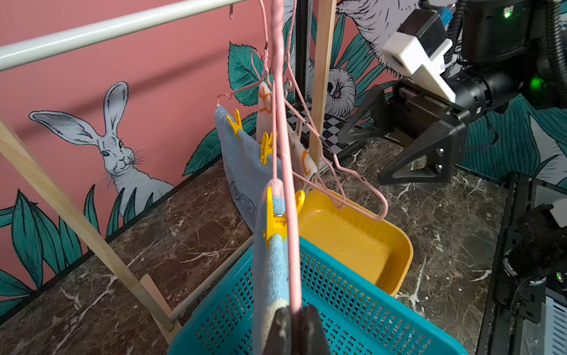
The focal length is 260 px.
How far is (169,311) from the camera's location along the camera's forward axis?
494 millimetres

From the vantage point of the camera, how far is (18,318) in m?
0.50

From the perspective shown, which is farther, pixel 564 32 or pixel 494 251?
pixel 494 251

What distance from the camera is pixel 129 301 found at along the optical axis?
51.9 cm

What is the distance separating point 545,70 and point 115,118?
68.4 cm

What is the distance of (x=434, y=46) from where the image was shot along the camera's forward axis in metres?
0.23

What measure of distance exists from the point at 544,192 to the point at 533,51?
2.075 feet

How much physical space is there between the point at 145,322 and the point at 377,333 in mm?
417

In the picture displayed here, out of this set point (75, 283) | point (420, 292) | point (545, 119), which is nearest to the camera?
point (420, 292)

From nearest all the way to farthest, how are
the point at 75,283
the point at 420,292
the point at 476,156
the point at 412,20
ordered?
the point at 412,20 → the point at 420,292 → the point at 75,283 → the point at 476,156

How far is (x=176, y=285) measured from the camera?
1.755 feet

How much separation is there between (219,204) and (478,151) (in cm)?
76.0

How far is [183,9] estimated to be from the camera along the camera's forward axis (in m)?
0.26

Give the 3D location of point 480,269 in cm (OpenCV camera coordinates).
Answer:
(41.8, 18.2, 53.8)

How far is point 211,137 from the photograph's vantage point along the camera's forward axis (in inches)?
30.76

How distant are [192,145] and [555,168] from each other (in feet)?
3.21

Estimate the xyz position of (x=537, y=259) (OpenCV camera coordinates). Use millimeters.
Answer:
(464, 140, 461)

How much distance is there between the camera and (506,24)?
232 mm

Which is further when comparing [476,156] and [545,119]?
[476,156]

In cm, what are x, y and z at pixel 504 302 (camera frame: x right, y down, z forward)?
(42.1, 22.2, 48.6)

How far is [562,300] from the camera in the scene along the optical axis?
490 millimetres

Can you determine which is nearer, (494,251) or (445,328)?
(445,328)

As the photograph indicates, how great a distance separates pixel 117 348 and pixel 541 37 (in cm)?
70.7
